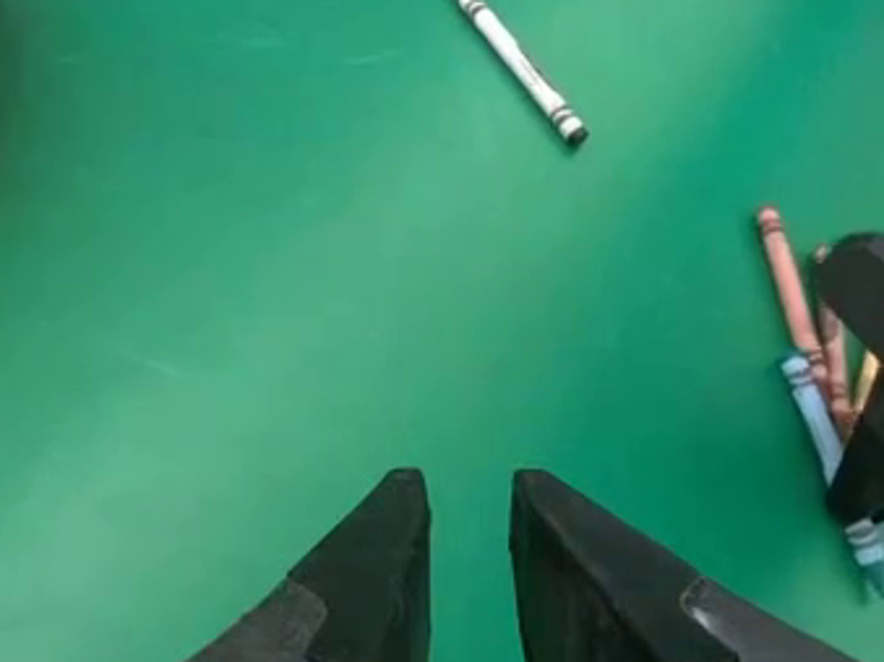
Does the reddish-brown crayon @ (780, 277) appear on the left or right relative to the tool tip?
right
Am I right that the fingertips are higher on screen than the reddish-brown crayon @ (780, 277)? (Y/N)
N
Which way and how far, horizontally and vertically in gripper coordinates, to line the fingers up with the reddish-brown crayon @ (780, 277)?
right 5.7 inches, down 1.1 inches
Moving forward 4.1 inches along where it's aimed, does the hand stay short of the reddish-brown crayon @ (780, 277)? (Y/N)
Y
